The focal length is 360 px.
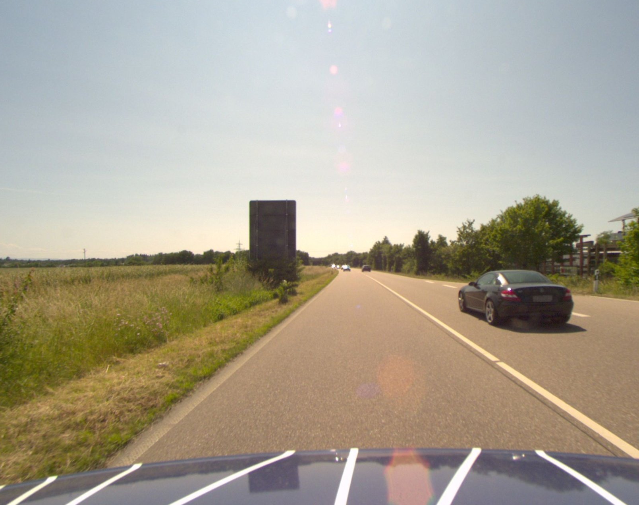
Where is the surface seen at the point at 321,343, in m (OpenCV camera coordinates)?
(0.08, 1.97, 7.73)

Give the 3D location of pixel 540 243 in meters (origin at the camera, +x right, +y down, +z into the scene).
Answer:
(16.76, -0.72, 25.79)

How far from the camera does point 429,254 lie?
45.6 m

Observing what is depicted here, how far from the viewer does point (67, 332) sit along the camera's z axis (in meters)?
6.34

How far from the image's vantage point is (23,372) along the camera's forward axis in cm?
543

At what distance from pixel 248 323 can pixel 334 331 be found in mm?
3041

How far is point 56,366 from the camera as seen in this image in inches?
228

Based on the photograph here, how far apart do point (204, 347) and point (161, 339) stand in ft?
3.32

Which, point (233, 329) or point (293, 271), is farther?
point (293, 271)

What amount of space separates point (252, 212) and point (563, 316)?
61.2ft

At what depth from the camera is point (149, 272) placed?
20305 mm

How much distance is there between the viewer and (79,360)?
238 inches

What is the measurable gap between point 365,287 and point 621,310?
66.2ft

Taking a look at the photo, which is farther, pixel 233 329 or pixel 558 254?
pixel 558 254

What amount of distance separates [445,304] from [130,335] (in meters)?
10.5

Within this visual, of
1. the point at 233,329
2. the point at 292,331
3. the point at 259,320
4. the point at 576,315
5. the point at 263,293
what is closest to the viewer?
the point at 576,315

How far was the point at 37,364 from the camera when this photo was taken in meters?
5.71

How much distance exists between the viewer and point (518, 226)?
25.4m

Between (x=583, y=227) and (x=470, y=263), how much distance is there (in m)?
10.5

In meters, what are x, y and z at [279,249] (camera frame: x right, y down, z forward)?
(-2.23, -0.17, 21.71)

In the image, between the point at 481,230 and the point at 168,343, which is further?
the point at 481,230

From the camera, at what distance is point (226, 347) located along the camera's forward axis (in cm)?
751

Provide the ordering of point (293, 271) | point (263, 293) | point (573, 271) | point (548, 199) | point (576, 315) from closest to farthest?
point (576, 315)
point (263, 293)
point (293, 271)
point (548, 199)
point (573, 271)
